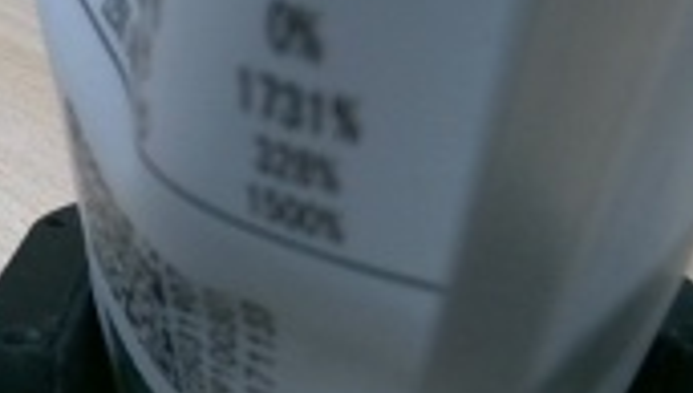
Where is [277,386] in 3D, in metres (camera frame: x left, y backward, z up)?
(0.005, -0.059, -0.013)

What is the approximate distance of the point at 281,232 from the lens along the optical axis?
50mm

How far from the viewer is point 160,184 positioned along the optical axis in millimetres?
53

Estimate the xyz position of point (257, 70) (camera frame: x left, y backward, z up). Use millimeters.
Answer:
(5, -45, 6)

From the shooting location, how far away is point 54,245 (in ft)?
0.284

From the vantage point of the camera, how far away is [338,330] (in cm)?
5.4

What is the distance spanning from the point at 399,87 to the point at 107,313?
0.131 ft

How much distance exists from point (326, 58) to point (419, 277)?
0.045ft

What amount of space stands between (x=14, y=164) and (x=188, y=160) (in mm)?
124

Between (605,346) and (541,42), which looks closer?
(541,42)

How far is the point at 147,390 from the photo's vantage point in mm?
69

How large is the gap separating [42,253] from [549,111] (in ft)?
0.189

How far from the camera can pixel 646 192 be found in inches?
2.01

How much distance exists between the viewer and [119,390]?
78mm

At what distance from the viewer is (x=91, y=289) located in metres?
0.080

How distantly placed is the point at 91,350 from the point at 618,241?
47mm

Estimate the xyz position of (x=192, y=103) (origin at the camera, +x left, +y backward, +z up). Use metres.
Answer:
(0.008, -0.048, 0.005)

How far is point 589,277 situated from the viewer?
5.4 cm
